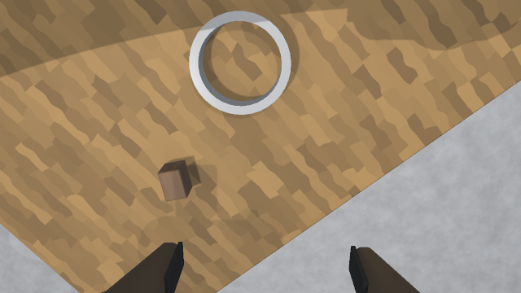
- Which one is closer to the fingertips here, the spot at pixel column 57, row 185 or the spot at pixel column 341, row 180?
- The closer one is the spot at pixel column 341, row 180.
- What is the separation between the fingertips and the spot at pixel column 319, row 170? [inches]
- About 11.6 inches straight-line.
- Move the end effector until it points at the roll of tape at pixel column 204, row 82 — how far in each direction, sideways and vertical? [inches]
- 2.4 inches to the left and 0.4 inches up to line up with the roll of tape.
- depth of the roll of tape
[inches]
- 14.2 inches or so.
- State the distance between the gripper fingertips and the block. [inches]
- Something like 10.9 inches.
